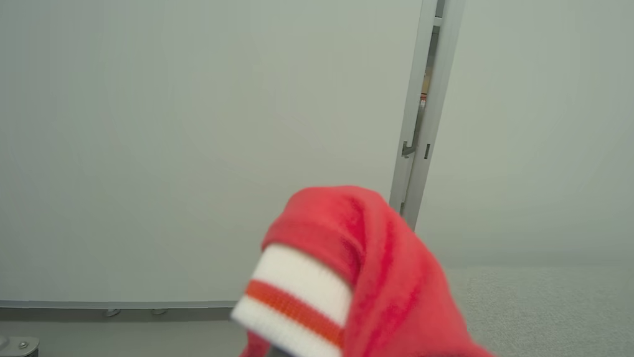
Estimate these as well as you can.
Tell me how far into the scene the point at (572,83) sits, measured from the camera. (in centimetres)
The point at (572,83) sits about 62.7 centimetres away.
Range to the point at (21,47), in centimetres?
The depth is 53.2 centimetres.
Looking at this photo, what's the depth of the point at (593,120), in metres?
0.658 metres from the camera.
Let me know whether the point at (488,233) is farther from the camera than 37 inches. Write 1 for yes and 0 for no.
0
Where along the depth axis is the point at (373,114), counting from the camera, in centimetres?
Somewhere near 62.6 centimetres.
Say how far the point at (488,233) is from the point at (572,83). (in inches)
roughly 15.9 inches
